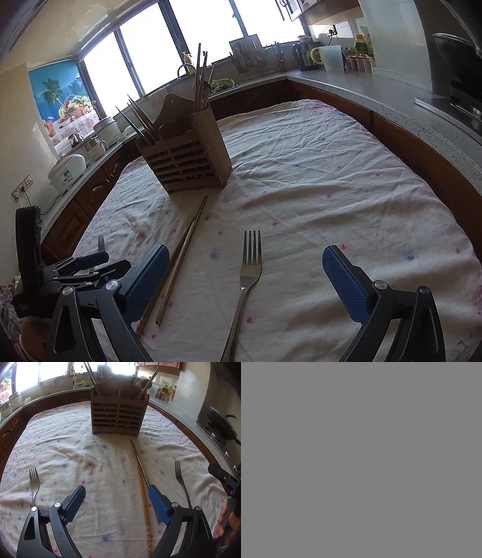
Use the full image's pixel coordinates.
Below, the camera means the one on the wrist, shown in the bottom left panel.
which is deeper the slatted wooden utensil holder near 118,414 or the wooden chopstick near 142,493 the slatted wooden utensil holder
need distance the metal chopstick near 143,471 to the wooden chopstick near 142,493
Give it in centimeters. about 5.0 centimetres
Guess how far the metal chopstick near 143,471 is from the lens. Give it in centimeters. about 19.4 centimetres
